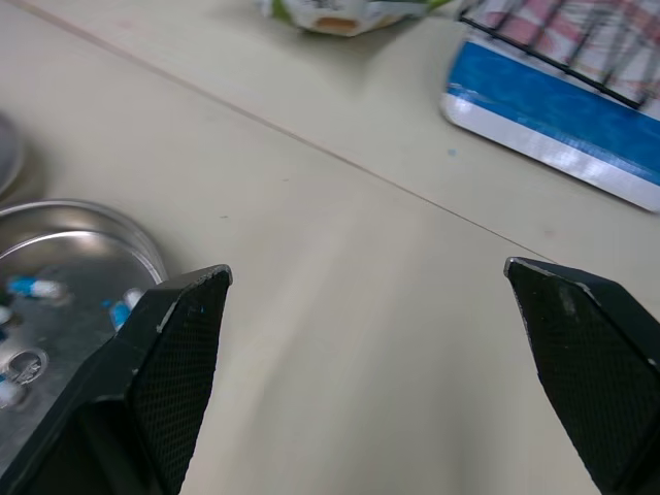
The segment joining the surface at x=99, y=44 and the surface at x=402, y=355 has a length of 0.301 m.
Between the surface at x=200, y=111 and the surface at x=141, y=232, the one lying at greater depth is the surface at x=200, y=111.
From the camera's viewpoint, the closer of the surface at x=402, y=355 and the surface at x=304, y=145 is the surface at x=402, y=355.
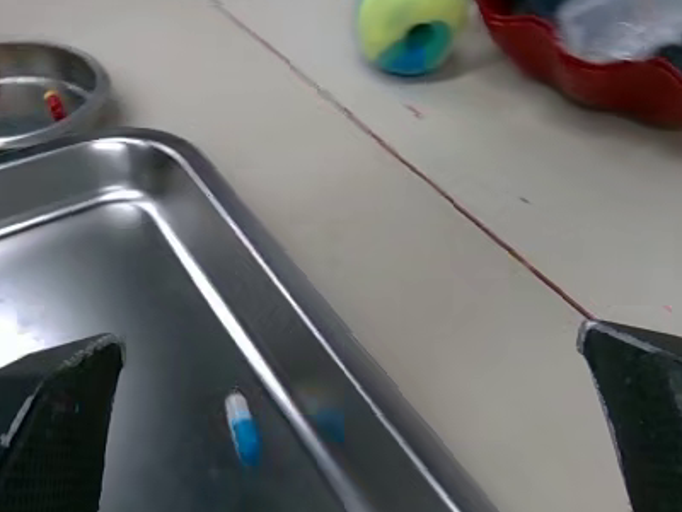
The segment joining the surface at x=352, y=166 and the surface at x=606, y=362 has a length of 0.245 m.
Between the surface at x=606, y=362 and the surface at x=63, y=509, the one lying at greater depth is the surface at x=606, y=362.
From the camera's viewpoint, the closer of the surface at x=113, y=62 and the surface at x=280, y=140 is the surface at x=280, y=140.
